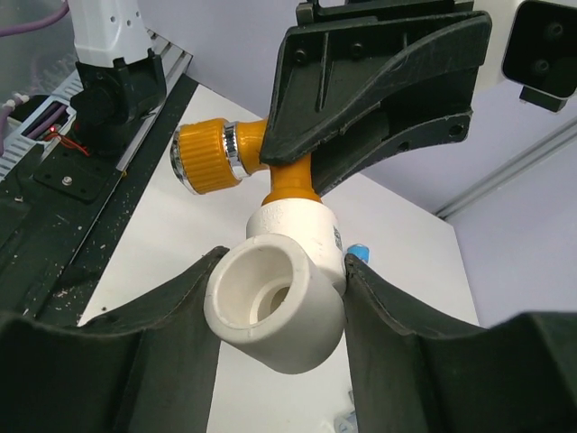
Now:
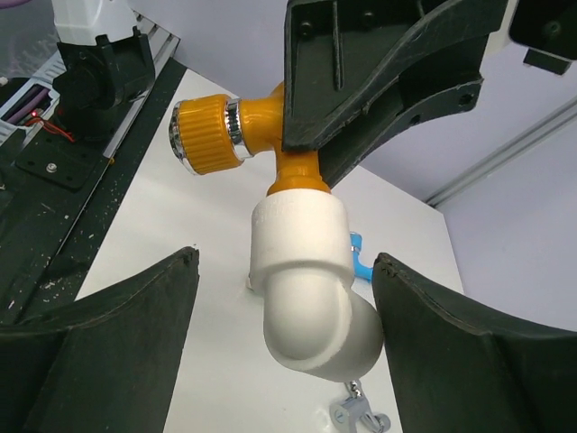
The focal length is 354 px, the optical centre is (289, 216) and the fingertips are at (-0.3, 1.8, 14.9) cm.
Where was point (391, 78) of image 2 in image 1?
[372, 104]
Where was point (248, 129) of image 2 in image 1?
[244, 150]
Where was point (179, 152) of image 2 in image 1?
[179, 173]
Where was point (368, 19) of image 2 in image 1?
[357, 49]
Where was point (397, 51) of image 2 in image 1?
[377, 79]
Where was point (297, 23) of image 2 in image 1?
[293, 50]
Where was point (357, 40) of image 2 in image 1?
[347, 68]
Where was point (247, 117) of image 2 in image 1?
[243, 139]
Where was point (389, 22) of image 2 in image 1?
[378, 53]
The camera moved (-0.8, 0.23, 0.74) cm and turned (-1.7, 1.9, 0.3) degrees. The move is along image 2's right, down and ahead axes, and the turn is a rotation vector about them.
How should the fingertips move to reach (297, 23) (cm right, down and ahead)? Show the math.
Same point in image 1: (293, 50)
Lens distortion: small
With the camera's turn undone = (293, 50) rotated by (1.7, -1.9, -0.3) degrees = (280, 37)
Parallax in x = 280 - 297 = -17 px
Pixels from centre = 280 - 289 = -9 px
Depth = (focal length * move right - pixels from centre * move ahead) / parallax = (354 * (-0.8) - (-9) * 0.74) / (-17) = (-283.2 - (-6.66)) / (-17) = -276.54 / (-17) = 16.3 cm
Right of the camera = (x - centre x) * depth / focal length = (297 - 289) * 16.3 / 354 = 0.4 cm
Down from the camera = (y - centre y) * depth / focal length = (23 - 216) * 16.3 / 354 = -8.9 cm
From the fingertips = (right, down, depth) - fingertips = (0.4, -8.9, 16.3) - (-0.3, 1.8, 14.9) = (0.7, -10.7, 1.4) cm
Between the fingers? no
